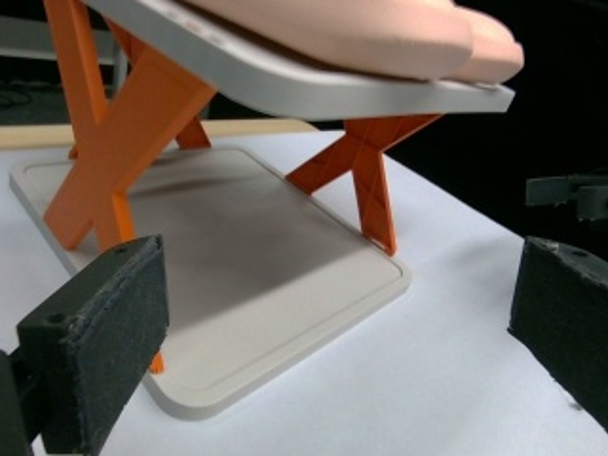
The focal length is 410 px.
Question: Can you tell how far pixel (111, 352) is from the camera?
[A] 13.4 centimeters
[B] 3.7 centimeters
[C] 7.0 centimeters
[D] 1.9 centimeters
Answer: C

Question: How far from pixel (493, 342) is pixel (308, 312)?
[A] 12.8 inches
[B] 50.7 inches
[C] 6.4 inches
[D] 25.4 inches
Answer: C

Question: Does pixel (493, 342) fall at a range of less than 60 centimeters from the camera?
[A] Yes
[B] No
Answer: A

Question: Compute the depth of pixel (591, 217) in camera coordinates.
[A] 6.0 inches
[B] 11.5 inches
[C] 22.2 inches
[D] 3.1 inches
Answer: B

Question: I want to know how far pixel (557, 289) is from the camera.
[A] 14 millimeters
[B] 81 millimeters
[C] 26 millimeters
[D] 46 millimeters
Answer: B

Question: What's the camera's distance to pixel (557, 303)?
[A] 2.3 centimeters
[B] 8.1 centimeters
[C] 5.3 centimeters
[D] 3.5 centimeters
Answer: B

